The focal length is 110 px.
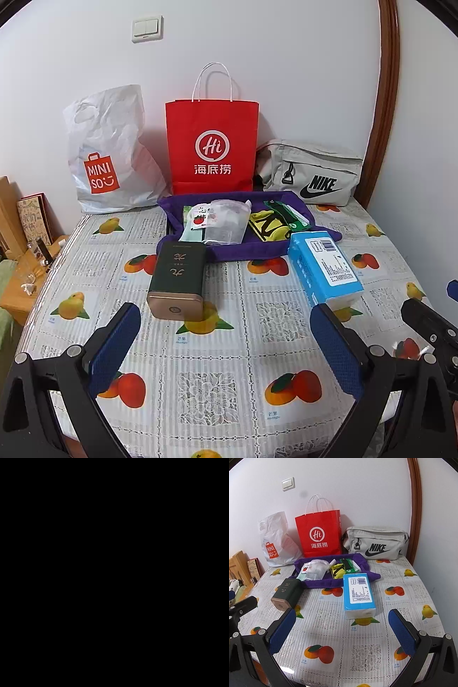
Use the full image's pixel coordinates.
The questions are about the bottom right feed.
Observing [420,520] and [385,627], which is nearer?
[385,627]

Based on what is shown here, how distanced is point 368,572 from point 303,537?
1.326 ft

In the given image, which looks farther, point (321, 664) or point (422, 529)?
point (422, 529)

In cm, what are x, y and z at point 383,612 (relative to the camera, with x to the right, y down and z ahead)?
(13.0, 12.8, 32.3)

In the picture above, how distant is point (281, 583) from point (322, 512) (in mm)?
413

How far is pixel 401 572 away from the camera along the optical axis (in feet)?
1.615

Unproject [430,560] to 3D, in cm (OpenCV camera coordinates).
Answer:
(51.0, -7.8, 48.1)

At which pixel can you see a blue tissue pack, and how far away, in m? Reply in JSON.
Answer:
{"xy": [358, 594], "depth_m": 0.318}

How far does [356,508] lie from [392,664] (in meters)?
0.731

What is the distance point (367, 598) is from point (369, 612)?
0.042m

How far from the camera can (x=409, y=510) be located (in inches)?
21.01

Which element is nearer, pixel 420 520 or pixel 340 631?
pixel 340 631

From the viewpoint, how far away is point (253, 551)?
72.3 centimetres

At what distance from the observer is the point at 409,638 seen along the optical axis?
62mm

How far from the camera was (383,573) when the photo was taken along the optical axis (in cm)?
49.2

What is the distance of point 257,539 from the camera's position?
66.6cm

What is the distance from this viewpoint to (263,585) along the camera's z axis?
18.50 inches

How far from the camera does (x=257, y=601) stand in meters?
0.120
